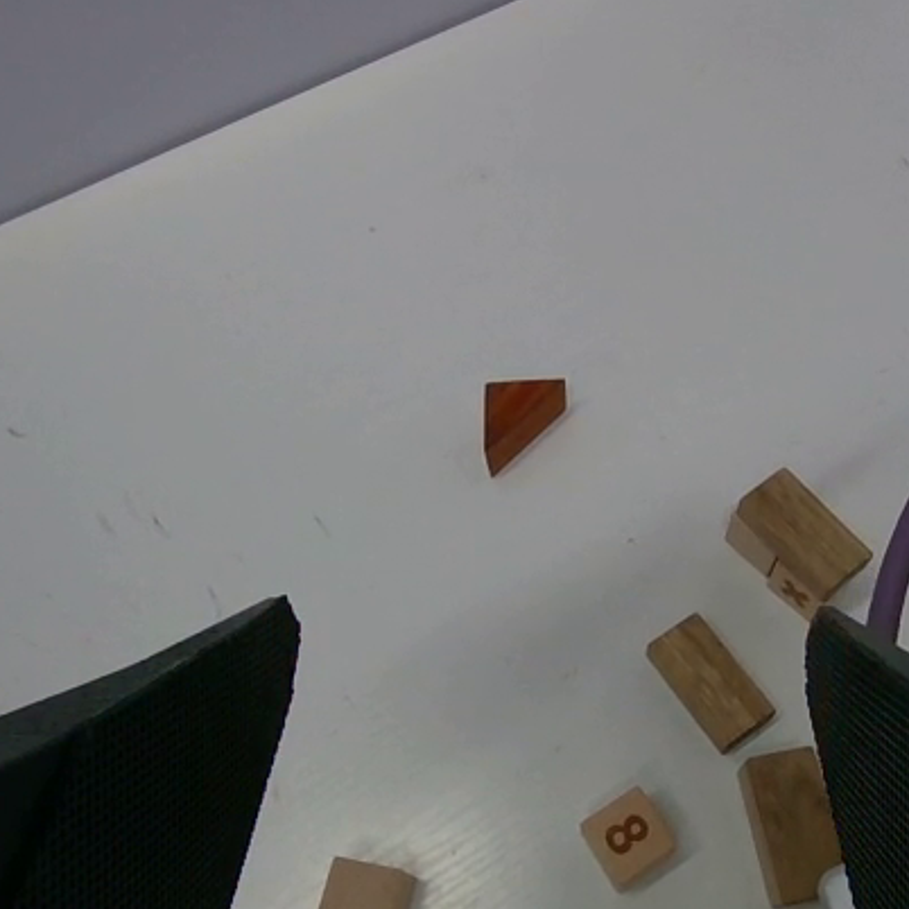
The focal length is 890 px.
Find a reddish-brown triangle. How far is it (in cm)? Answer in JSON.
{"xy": [521, 410], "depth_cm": 46.1}
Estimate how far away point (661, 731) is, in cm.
41.2
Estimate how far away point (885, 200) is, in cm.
56.4
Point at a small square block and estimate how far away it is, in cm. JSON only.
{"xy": [632, 840], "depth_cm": 36.2}
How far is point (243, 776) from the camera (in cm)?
12.7
